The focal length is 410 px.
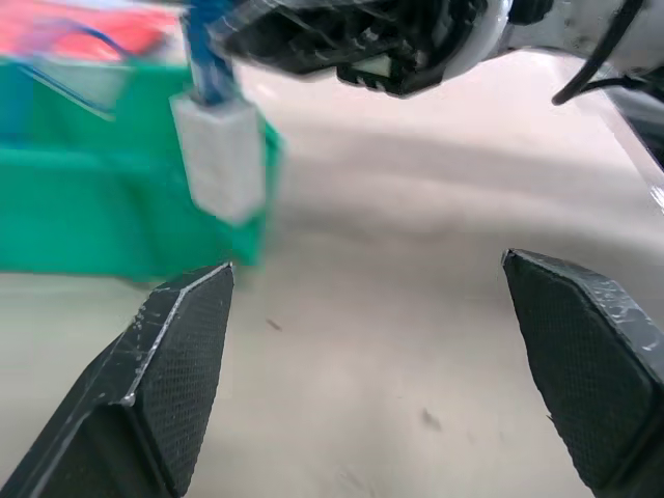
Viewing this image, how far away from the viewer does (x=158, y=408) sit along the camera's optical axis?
61 millimetres

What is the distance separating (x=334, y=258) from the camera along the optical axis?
22.7 cm

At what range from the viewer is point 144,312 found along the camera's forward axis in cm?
6.9

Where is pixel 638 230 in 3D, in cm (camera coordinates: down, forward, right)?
(-1.2, 25.4, 19.2)

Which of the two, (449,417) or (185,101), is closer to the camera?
(185,101)

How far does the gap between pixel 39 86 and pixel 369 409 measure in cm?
23.8

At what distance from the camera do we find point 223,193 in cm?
13.7

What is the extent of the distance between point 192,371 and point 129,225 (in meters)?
0.12

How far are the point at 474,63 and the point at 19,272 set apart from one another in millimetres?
230

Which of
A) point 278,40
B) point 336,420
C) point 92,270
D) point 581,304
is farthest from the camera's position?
point 92,270

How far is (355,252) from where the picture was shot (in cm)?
23.1

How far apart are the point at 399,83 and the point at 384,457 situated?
140mm

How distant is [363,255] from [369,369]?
7.2 centimetres

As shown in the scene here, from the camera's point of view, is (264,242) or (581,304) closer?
(581,304)

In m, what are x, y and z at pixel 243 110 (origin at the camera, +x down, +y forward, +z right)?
(-0.042, 0.123, -0.027)

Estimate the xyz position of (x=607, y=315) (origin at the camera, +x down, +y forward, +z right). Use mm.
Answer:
(11, 65, 44)

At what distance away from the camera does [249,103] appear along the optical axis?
12.5cm

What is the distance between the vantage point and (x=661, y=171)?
1.006ft

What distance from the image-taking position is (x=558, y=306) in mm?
77

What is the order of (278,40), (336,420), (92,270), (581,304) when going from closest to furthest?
1. (581,304)
2. (278,40)
3. (336,420)
4. (92,270)

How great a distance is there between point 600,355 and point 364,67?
12.4 cm

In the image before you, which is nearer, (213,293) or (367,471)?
(213,293)

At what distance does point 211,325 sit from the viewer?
84 millimetres
